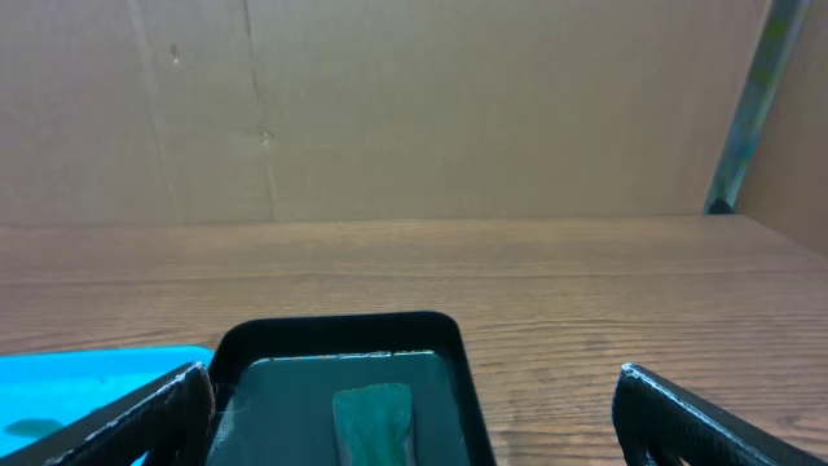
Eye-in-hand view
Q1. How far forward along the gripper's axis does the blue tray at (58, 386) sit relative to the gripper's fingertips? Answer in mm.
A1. 177 millimeters

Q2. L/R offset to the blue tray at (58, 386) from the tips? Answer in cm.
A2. left: 28.2 centimeters

